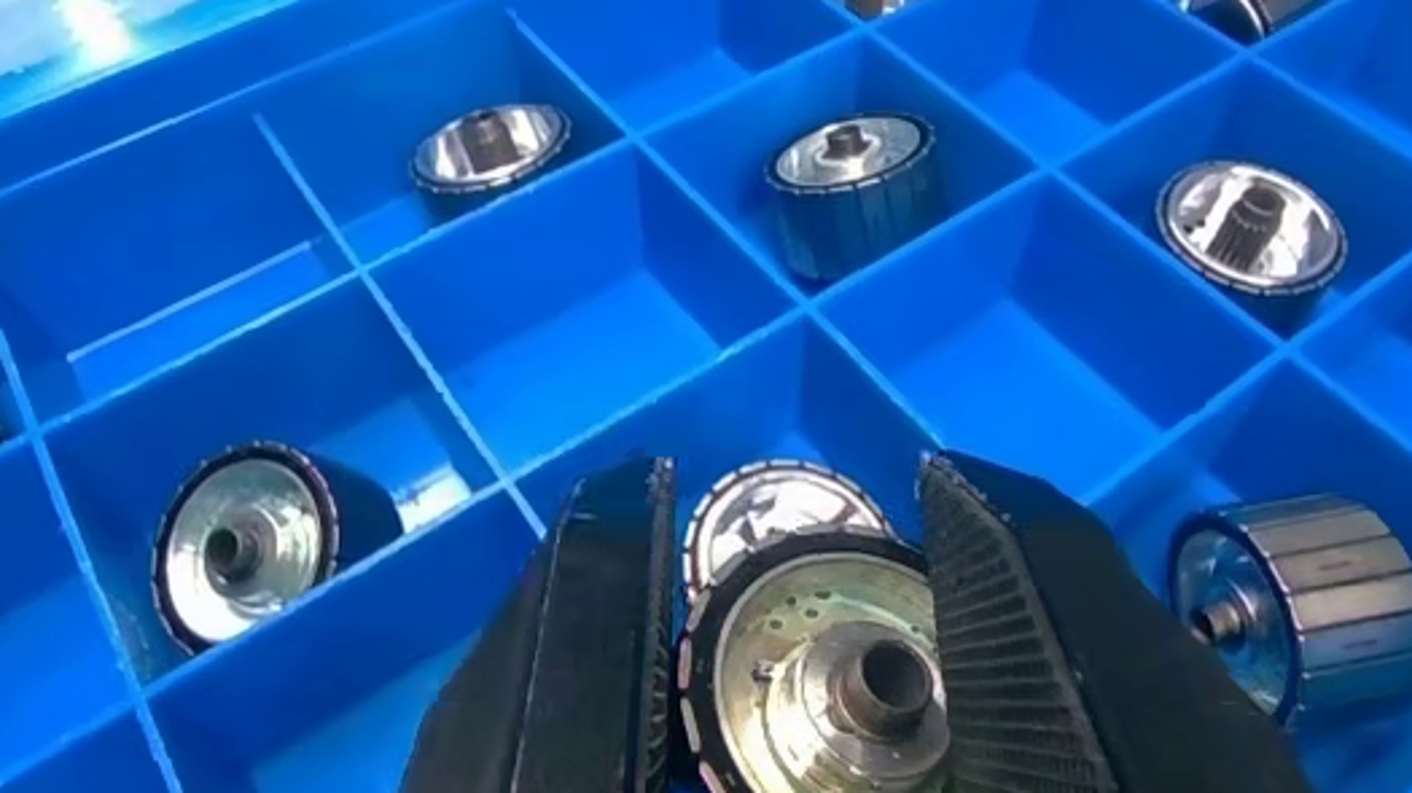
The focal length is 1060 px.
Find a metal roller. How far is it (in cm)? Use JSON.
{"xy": [1300, 587], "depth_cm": 14.4}
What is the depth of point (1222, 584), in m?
0.15
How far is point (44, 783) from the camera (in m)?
0.13
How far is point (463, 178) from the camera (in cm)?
20.0
